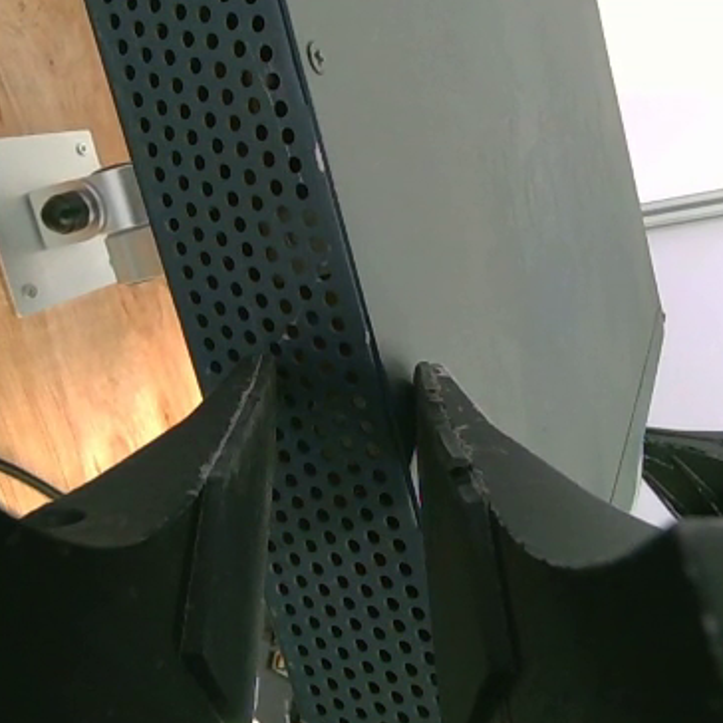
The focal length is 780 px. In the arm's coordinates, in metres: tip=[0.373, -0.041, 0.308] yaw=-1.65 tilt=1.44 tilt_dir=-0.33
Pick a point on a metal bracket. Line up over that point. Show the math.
Metal bracket: pixel (66, 221)
Going straight down, the gripper lands at: (348, 379)
Gap right in the picture ≈ 0.135 m (measured parallel to the ground, though from here the point appears left of the landing spot)
Gap up in the picture ≈ 0.158 m
Picture right, in the arm's axes = (cos(yaw), sin(yaw)) = (cos(-1.65), sin(-1.65)) = (-0.079, -0.997)
Picture up, in the arm's axes = (-sin(yaw), cos(yaw)) = (0.997, -0.079)
Move = gap right × picture right + gap up × picture up = 0.135 × (-0.079, -0.997) + 0.158 × (0.997, -0.079) = (0.147, -0.147) m
Goal = tip + move = (0.373, -0.041) + (0.147, -0.147) = (0.520, -0.188) m
Length of the move = √(0.147² + (-0.147)²) = 0.208 m
Lined up before the move (within 0.02 m)? 0.208 ≥ 0.02, so no
